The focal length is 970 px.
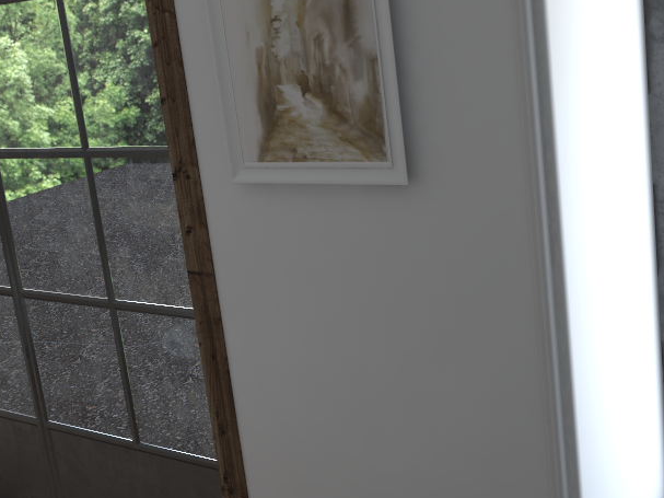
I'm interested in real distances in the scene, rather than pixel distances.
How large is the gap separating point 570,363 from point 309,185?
2.04 ft

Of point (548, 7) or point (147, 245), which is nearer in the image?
point (548, 7)

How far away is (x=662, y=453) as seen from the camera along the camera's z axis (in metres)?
2.38

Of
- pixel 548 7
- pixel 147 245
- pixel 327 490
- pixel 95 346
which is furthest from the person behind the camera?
pixel 95 346

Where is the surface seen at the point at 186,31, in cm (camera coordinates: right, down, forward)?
(-32, -47, 207)

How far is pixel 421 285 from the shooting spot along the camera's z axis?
1.94 meters

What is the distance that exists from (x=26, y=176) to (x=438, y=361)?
1389 mm

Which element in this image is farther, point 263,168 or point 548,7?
point 263,168

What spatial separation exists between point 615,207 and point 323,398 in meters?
0.74

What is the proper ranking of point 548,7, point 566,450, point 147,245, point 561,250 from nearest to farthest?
point 548,7 < point 561,250 < point 566,450 < point 147,245

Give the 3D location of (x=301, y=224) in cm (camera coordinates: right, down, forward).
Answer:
(-7, -5, 206)

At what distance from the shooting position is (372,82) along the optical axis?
6.02 feet

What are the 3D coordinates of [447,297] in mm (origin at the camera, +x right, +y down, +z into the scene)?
(225, 93, 1915)

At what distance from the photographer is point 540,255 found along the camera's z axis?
1.77 metres

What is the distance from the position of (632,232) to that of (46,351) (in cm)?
173

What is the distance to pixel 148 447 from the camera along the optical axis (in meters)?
2.76

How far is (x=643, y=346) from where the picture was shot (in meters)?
2.22

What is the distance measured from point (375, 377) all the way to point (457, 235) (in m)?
0.39

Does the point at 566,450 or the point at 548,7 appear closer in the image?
the point at 548,7

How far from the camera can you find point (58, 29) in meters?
2.48

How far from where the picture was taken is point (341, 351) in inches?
82.5

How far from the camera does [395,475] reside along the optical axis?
2117 mm

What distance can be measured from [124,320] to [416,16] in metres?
1.31
